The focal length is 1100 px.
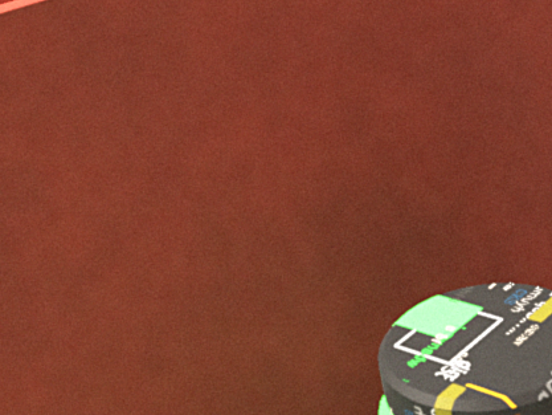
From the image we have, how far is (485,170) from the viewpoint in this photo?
0.42 meters

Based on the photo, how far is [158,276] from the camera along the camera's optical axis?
35.7cm

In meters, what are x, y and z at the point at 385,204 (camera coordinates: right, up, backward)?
(0.040, 0.001, -0.399)

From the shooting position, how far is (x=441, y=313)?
30.8 centimetres

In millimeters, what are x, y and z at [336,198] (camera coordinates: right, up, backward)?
(21, 3, -387)

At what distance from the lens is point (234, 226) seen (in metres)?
0.37

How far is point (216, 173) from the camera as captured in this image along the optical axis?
358 millimetres

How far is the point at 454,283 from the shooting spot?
428 millimetres

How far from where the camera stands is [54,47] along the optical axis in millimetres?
319

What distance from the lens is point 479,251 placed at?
431 mm

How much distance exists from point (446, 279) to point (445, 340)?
0.430 feet

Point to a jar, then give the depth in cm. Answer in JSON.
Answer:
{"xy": [499, 398], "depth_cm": 26.8}
